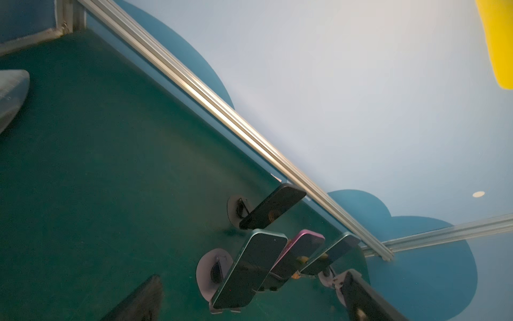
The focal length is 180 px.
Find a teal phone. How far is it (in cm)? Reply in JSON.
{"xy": [264, 244], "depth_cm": 25.7}
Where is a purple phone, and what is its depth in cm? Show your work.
Position in the image: (309, 240)
Endpoints: (262, 289), (315, 232)
Apparent size = √((315 - 262)² + (289 - 232)²) = 78 px
Physical size ≈ 14.2 cm
Depth = focal length · physical size / apparent size = 180 · 14.2 / 78 = 32.8 cm
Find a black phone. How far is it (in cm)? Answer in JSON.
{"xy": [287, 194], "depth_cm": 32.9}
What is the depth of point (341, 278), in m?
0.485
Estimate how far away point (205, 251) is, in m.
0.339
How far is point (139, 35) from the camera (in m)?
0.337
